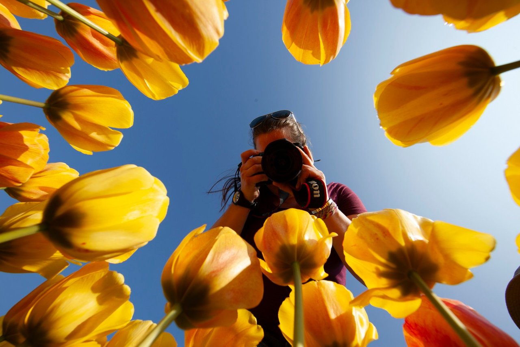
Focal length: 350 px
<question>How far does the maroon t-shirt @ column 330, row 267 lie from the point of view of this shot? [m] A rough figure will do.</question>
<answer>0.86 metres</answer>
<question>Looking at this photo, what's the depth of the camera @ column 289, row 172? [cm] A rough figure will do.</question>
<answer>78 centimetres</answer>
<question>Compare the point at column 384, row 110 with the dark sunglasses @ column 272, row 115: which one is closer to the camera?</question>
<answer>The point at column 384, row 110</answer>
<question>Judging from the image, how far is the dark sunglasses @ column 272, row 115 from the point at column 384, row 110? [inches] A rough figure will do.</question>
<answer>37 inches</answer>
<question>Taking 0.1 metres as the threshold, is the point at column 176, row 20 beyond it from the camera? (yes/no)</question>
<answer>Yes</answer>
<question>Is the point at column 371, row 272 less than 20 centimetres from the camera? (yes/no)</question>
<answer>No</answer>
